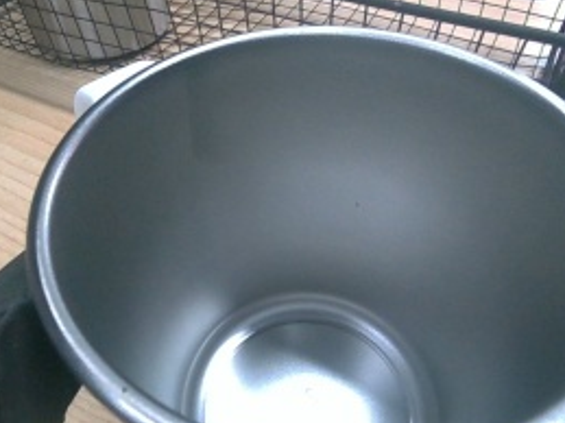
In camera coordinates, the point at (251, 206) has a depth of 12.3 cm.
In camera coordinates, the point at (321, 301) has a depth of 14.2 cm.
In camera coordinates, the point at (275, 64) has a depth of 10.0 cm.
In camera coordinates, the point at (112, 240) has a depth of 8.7 cm.
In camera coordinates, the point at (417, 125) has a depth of 10.2 cm.
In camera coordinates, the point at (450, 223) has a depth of 10.6 cm.
